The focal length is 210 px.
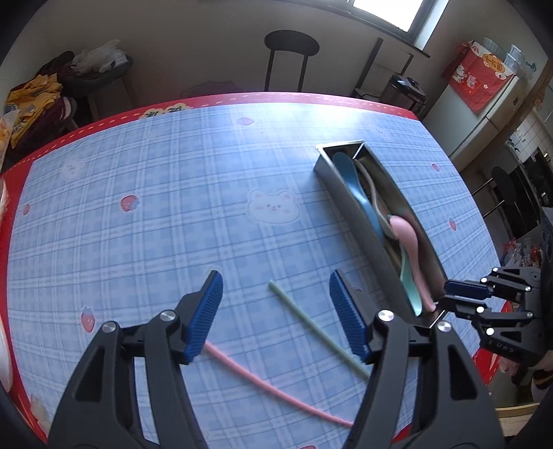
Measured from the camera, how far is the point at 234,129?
31.7 cm

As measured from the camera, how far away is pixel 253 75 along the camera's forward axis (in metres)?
0.938

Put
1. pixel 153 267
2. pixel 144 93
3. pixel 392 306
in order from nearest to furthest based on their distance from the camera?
pixel 153 267 → pixel 392 306 → pixel 144 93

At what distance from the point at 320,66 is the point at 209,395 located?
56.24 inches

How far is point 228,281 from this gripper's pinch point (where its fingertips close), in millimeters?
101

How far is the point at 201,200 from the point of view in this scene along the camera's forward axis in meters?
0.250

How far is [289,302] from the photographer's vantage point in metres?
0.214

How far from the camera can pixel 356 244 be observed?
0.863ft

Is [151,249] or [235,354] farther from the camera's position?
[151,249]

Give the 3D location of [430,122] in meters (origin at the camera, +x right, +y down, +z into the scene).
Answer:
(1.355, -0.876, 1.355)

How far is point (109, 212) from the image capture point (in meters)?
0.216

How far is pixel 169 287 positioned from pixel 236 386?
0.125 m

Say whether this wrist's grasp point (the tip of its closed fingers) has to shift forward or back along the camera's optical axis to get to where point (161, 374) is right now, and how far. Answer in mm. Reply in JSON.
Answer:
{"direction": "back", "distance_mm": 86}

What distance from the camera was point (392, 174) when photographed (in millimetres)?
343

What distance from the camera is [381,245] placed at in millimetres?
220

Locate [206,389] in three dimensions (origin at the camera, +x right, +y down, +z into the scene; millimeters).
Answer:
(-70, 168, 156)

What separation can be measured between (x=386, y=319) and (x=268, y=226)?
19.2 cm

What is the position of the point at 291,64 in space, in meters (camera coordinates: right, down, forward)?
(0.081, -0.847, 0.909)

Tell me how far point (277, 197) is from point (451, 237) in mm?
350

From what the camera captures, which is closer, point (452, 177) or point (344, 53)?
point (452, 177)

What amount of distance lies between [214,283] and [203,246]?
0.130 meters

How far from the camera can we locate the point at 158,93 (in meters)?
0.824

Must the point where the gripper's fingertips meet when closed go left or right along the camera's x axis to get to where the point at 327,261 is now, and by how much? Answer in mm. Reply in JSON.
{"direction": "right", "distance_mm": 61}

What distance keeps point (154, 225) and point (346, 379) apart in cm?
28.6

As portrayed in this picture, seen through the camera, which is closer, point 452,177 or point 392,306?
point 392,306

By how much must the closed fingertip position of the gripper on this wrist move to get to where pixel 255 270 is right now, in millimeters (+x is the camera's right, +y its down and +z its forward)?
(-22, 17, 94)

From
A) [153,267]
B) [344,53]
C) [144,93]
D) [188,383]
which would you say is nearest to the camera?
[188,383]
